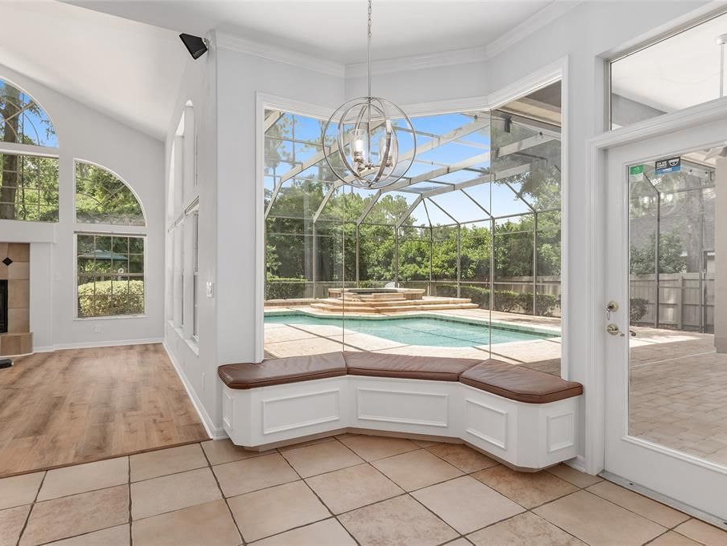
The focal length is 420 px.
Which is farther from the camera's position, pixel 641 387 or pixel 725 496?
pixel 641 387

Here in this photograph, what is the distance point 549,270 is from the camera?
299cm

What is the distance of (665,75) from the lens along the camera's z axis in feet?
7.71

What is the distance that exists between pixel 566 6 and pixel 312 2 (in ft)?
5.55

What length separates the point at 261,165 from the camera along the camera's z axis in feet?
11.1

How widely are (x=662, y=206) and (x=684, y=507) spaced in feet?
5.42

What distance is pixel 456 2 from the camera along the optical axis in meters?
2.81

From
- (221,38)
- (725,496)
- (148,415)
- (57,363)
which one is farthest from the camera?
(57,363)

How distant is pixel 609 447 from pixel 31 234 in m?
8.05

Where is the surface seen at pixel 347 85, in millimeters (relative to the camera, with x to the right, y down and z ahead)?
(-143, -1710, 3790)

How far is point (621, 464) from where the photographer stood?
101 inches

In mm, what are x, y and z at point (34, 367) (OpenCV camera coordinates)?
(-4536, 1298, 5772)

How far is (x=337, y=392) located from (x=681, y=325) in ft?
7.38

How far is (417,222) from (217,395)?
2.18m

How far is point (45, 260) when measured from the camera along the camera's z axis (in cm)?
680

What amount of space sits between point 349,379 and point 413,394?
504mm

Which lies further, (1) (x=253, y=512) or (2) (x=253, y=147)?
(2) (x=253, y=147)

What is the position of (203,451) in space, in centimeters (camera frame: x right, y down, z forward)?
(-117, 130, 304)

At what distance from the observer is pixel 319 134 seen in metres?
3.73

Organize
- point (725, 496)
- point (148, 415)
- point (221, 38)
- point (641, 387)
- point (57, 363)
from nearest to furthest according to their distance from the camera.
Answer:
point (725, 496) → point (641, 387) → point (221, 38) → point (148, 415) → point (57, 363)

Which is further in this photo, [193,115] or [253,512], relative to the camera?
[193,115]

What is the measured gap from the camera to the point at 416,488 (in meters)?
2.47

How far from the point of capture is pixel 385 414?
3190 mm
